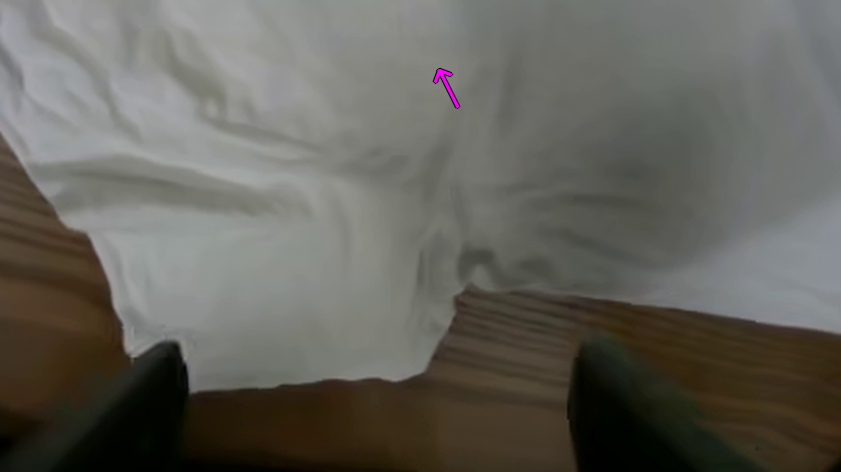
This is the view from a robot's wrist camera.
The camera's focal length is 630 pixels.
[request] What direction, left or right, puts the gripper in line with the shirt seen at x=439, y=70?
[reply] Right
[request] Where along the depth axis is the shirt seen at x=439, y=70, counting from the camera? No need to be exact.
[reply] 28 centimeters
